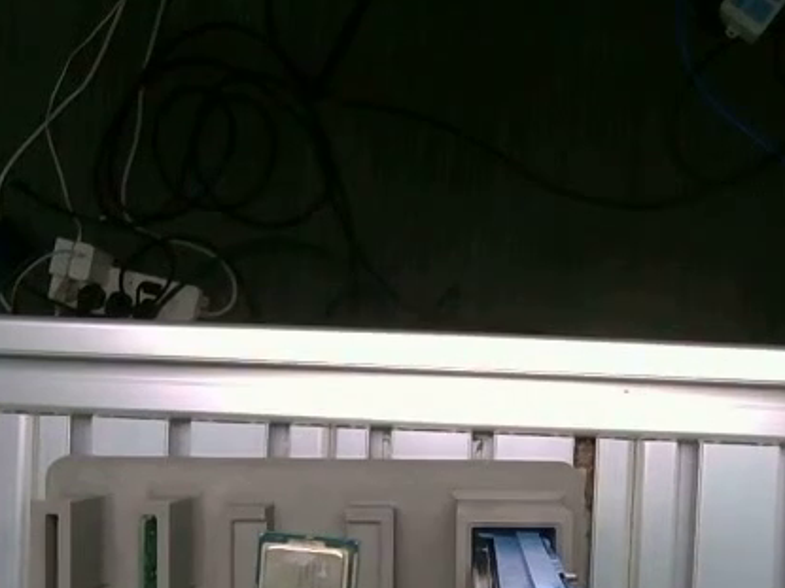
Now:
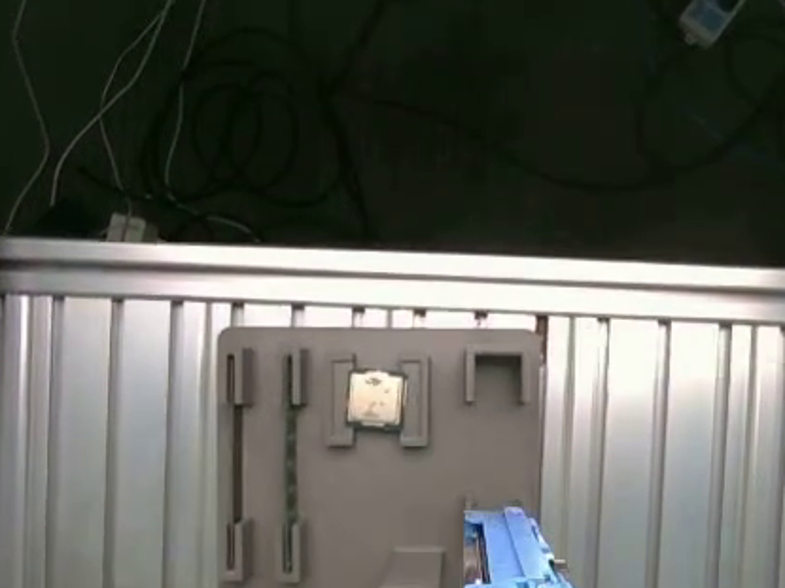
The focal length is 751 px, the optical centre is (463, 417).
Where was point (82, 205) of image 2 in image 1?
[27, 225]
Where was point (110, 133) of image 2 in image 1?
[58, 144]
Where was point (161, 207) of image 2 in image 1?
[117, 230]
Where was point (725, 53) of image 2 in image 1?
[774, 48]
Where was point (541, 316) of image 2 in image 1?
[584, 438]
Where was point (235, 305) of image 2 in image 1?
[77, 418]
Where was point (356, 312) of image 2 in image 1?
[276, 432]
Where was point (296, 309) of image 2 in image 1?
[176, 425]
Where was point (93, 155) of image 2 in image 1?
[38, 170]
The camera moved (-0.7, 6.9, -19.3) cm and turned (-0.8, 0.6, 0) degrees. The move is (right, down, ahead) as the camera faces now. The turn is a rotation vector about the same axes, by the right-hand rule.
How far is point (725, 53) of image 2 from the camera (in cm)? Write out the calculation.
Match in image 1: (774, 48)
Lens distortion: small
Without the rotation = (774, 48) rotated by (0.8, -0.6, 0) degrees = (767, 37)
Shift in x = 767 - 725 = 42 px
Pixels from centre = 767 - 463 = 304 px
Depth = (focal length × move right - pixels from centre × move ahead) / shift = (751 × (-0.7) - 304 × (-19.3)) / 42 = (-525.7 - (-5867.2)) / 42 = 5341.5 / 42 = 127.2 cm
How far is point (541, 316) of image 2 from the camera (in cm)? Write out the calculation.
Match in image 1: (584, 438)
Lens distortion: small
Without the rotation = (584, 438) rotated by (0.8, -0.6, 0) degrees = (576, 427)
Shift in y = 427 - 316 = 111 px
Pixels from centre = 427 - 417 = 10 px
Depth = (focal length × move down - pixels from centre × move ahead) / shift = (751 × 6.9 - 10 × (-19.3)) / 111 = (5181.9 - (-193)) / 111 = 5374.9 / 111 = 48.4 cm
